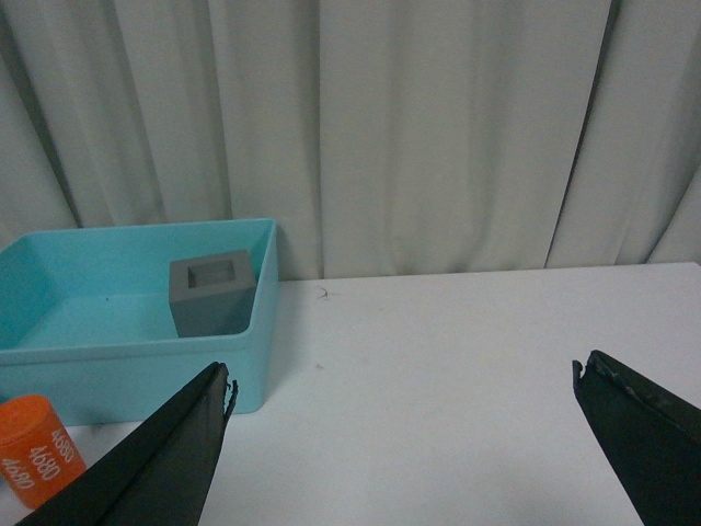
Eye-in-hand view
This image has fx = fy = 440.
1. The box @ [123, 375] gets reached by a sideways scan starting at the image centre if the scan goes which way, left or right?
Left
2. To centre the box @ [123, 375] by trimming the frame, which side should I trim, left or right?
Right
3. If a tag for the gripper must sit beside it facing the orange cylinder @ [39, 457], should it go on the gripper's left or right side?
Left
